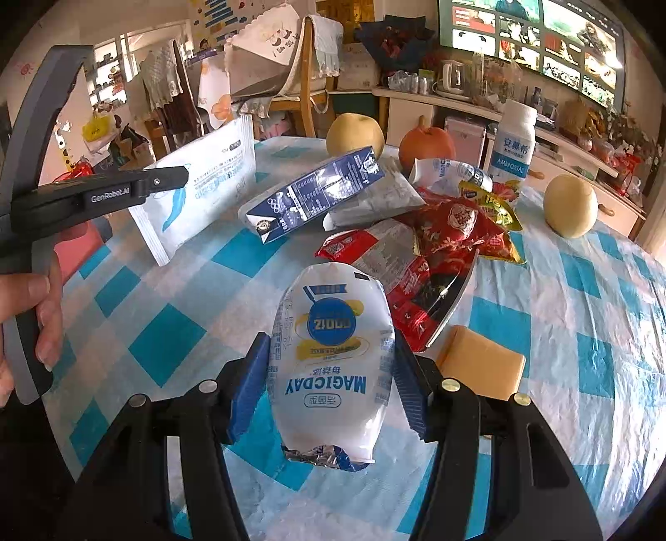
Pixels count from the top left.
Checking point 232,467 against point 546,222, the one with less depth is point 232,467.
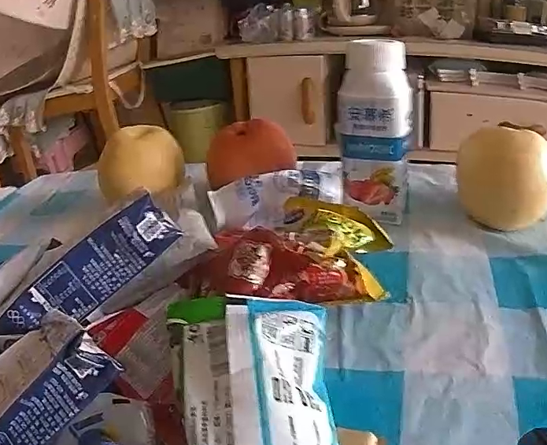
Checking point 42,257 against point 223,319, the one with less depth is point 223,319.
